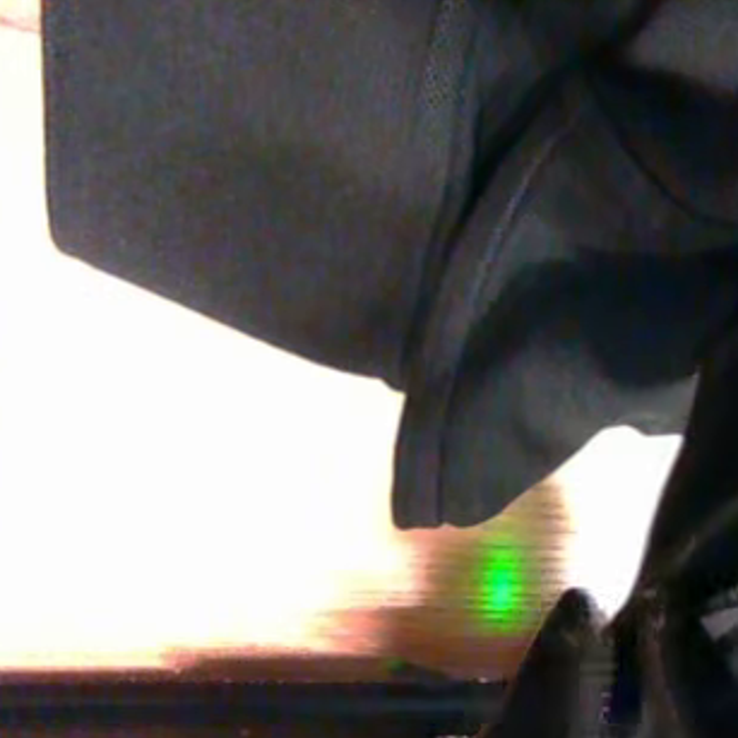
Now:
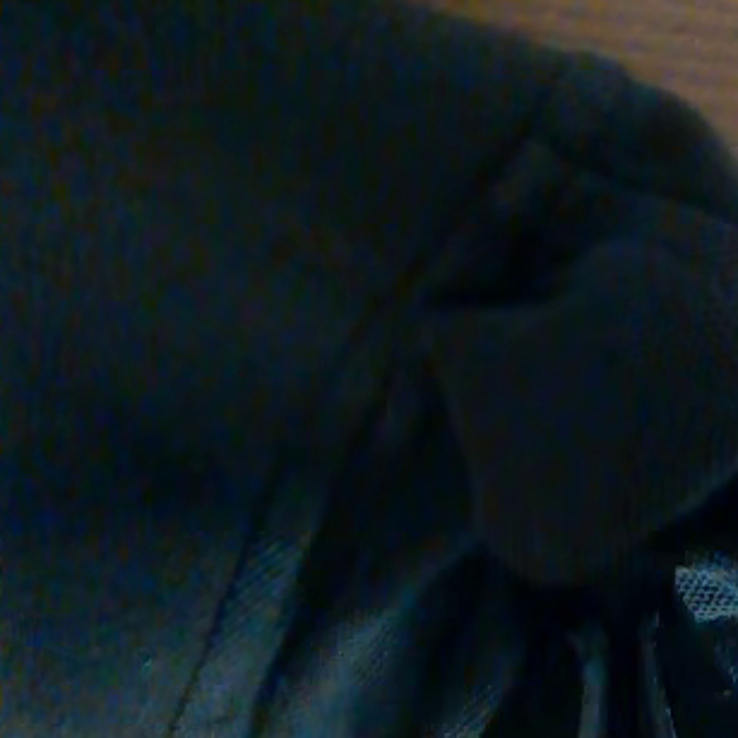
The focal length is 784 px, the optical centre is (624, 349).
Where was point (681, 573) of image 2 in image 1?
moved
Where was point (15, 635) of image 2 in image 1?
out of view
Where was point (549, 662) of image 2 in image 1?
on the gripper
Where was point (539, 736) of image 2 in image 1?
on the gripper
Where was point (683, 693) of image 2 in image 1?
on the gripper
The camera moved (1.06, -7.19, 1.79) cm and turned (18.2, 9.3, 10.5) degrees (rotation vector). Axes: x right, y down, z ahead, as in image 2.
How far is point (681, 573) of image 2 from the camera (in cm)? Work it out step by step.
Same point in image 1: it moved, so can't triangulate
Estimated depth ≈ 9.4 cm
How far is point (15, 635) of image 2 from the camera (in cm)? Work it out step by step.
Same point in image 1: out of view, so can't triangulate
Estimated depth ≈ 9.4 cm
